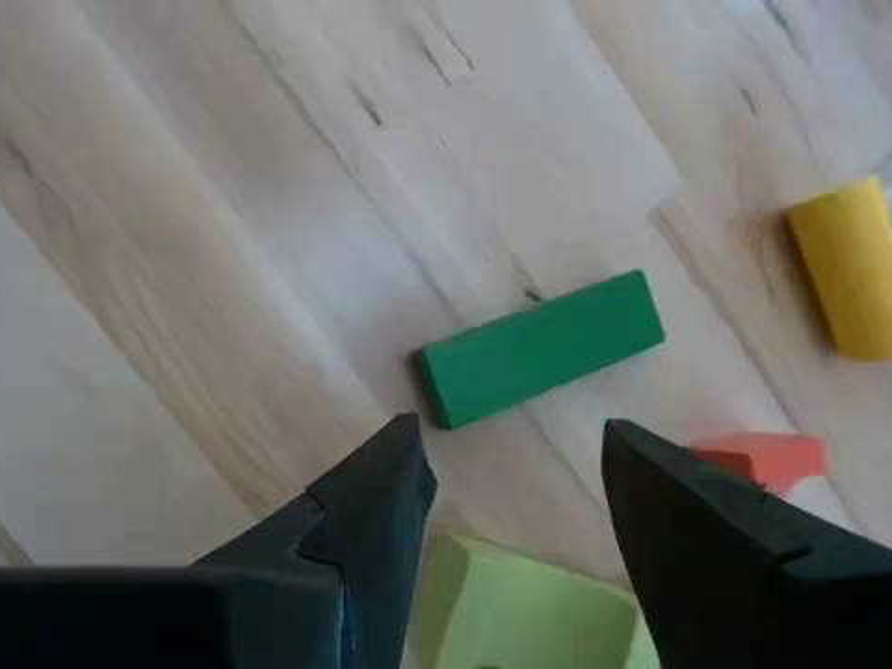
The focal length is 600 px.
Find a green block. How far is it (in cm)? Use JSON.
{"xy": [539, 346], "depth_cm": 17.0}
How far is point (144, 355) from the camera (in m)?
0.151
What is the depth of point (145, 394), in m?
0.151
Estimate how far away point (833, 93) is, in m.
0.235
